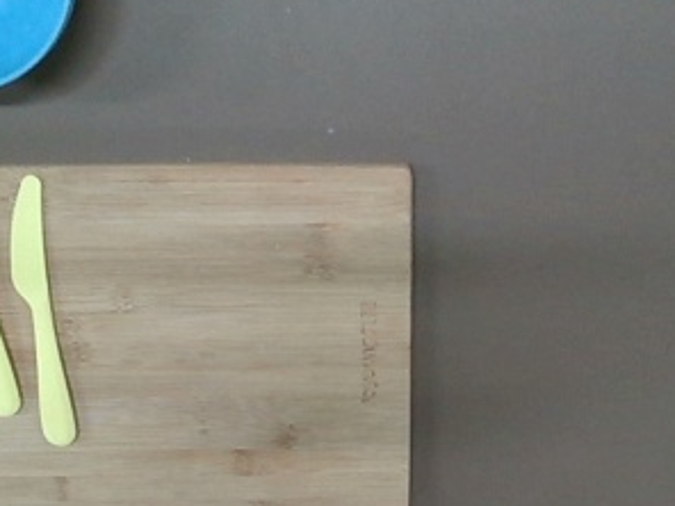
Query: Tell me how far into the scene the spot at pixel (188, 270) sits, measured from the camera. In cm, please.
Result: Its depth is about 55.3 cm.
Query: Tell me how far into the scene the spot at pixel (263, 83) sits, measured from the camera. In cm, please.
Result: Its depth is about 54.2 cm.
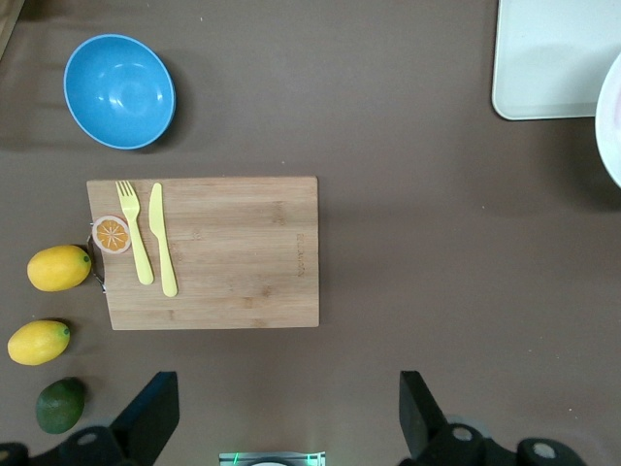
Query: Tell me how far into the scene the spot at pixel (140, 106) sits, measured from the camera. In cm, please.
Result: Its depth is about 50.6 cm.
Query: Tell me how far into the scene the spot at pixel (228, 314) sits, measured from the camera. In cm, please.
Result: Its depth is about 59.1 cm.
